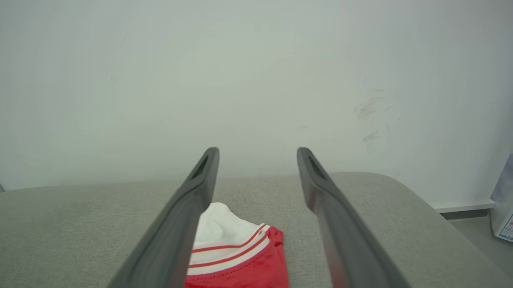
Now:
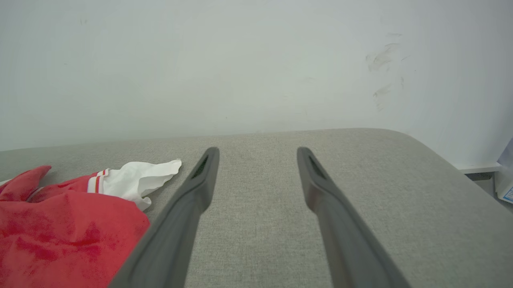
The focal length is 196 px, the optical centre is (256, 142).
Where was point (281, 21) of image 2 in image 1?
[279, 81]
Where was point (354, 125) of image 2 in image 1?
[347, 166]
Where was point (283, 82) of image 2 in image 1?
[282, 129]
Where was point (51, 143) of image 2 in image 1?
[68, 179]
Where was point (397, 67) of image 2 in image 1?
[382, 116]
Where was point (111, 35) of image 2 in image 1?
[135, 91]
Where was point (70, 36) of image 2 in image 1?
[100, 90]
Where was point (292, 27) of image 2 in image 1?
[289, 86]
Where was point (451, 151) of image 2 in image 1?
[443, 189]
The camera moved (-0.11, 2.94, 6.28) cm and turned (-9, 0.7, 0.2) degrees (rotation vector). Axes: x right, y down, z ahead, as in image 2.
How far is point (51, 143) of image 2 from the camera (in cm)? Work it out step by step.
Match in image 1: (68, 179)
Lens distortion: too large to triangulate
Estimated depth ≈ 63.0 cm
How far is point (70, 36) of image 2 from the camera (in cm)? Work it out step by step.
Match in image 1: (100, 90)
Lens distortion: too large to triangulate
Estimated depth ≈ 46.9 cm
